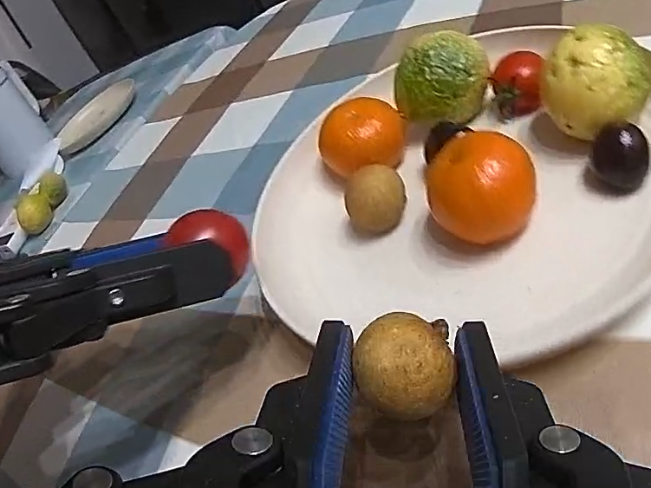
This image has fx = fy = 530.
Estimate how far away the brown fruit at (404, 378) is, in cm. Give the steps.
Physical size ≈ 2.6 cm
Endpoints: (404, 312), (404, 421)
Size in pixels = 421 − 312 = 109 px
Distance = focal length × physical size / size in pixels = 530 × 2.6 / 109 = 12.6 cm
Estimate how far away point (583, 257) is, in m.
0.18
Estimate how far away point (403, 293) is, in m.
0.21
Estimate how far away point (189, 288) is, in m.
0.16
